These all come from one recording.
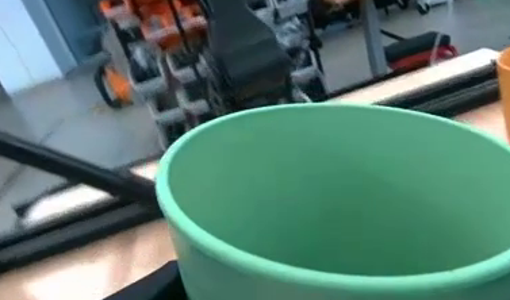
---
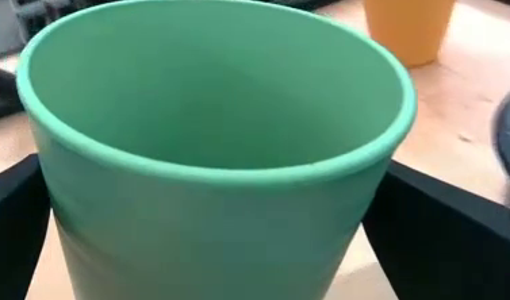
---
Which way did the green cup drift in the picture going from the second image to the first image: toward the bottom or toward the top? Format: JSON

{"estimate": "toward the bottom"}

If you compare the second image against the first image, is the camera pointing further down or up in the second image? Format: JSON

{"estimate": "down"}

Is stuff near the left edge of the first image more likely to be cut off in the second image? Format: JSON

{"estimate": "yes"}

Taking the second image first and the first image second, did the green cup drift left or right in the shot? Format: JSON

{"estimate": "right"}

